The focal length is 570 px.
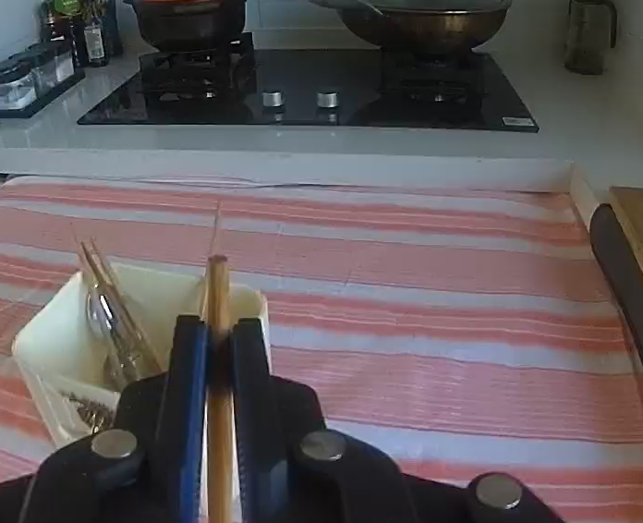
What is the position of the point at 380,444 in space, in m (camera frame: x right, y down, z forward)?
(0.051, 0.149, 0.445)

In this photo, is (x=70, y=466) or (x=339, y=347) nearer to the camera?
(x=70, y=466)

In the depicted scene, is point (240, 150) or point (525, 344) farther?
point (240, 150)

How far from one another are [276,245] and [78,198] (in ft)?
1.045

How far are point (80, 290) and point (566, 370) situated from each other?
439mm

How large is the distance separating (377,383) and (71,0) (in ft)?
3.534

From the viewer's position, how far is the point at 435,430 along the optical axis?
453 millimetres

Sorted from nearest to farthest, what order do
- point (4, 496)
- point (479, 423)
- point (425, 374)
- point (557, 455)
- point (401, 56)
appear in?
point (4, 496)
point (557, 455)
point (479, 423)
point (425, 374)
point (401, 56)

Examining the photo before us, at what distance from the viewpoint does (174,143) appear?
0.799m

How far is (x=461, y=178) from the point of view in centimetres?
76.2

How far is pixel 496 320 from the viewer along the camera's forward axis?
0.559 m

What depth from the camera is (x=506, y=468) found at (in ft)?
1.374

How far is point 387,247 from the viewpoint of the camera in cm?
67.2

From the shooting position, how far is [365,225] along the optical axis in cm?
71.3

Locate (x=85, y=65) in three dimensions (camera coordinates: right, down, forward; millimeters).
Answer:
(-526, -439, 1146)

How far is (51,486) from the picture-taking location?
6.4cm

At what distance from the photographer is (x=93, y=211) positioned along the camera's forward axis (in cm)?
74.2

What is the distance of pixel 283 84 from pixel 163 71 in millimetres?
223

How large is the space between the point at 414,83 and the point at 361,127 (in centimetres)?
16.8

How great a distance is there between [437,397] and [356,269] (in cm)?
20.3

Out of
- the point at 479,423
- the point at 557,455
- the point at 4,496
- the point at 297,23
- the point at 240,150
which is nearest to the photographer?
the point at 4,496

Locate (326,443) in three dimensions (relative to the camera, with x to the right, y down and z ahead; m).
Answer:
(0.001, 0.027, 0.080)
